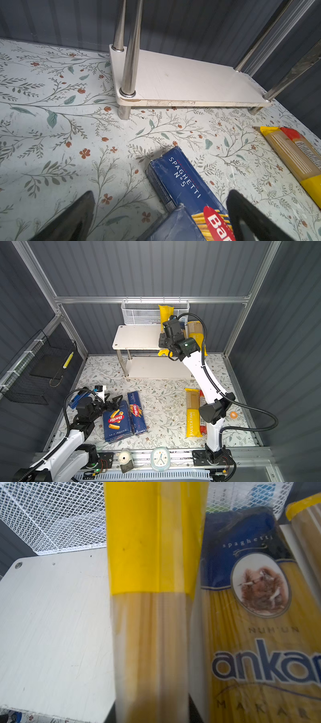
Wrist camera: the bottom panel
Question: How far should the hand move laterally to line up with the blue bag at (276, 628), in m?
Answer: right 0.082 m

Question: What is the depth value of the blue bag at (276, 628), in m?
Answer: 0.103 m

